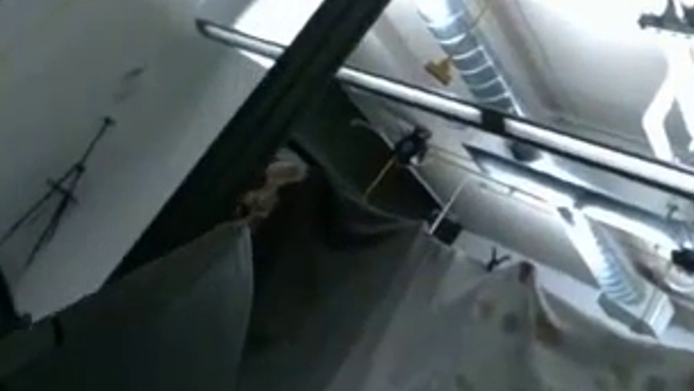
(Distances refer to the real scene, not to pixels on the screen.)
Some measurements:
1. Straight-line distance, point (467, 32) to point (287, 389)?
1.80 m.
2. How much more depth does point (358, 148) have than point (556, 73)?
1.62 m.
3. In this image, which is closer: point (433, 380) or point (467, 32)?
Point (433, 380).
